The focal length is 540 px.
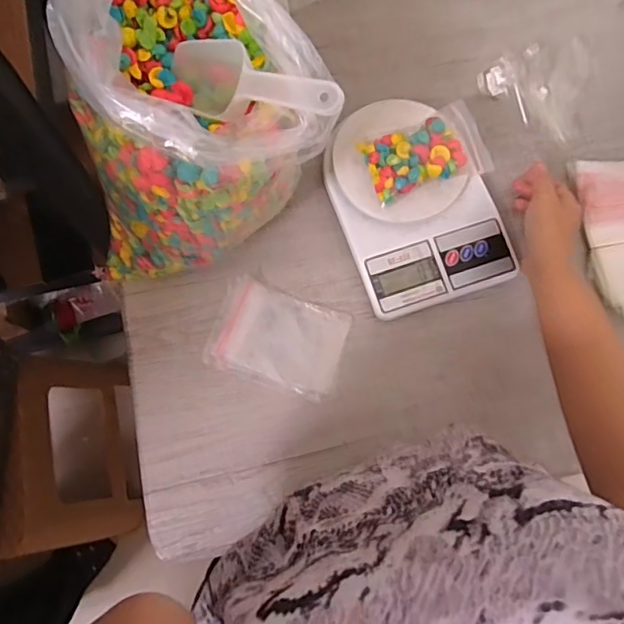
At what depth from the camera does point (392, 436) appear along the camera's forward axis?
526 millimetres

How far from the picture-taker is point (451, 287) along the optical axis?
21.53 inches

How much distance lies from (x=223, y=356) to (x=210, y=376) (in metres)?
0.02

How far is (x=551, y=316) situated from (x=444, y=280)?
110mm

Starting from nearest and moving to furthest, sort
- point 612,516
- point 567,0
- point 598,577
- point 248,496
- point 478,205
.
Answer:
1. point 598,577
2. point 612,516
3. point 248,496
4. point 478,205
5. point 567,0

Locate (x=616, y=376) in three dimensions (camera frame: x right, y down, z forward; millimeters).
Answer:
(220, 44, 420)

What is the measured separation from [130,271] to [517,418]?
0.40 m

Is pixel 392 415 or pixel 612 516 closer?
pixel 612 516

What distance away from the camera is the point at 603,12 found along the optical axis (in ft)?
2.12

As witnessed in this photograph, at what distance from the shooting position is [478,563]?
25.1cm

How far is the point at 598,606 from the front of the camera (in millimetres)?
220

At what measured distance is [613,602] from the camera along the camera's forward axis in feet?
0.72

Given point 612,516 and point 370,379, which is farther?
point 370,379

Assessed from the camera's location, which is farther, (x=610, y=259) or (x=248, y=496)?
(x=610, y=259)

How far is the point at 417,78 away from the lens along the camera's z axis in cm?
60.3

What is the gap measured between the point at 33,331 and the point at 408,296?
38.07 inches

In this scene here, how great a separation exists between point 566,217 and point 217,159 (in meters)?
0.33

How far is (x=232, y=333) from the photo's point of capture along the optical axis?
531mm

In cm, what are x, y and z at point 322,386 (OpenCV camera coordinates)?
(0.7, 6.9, 52.9)

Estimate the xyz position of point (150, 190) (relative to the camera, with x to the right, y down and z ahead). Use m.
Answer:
(-0.117, -0.088, 0.372)

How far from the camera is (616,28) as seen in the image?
0.65m

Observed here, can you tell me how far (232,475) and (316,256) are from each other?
228 mm

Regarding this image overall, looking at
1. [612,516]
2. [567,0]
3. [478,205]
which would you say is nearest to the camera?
[612,516]
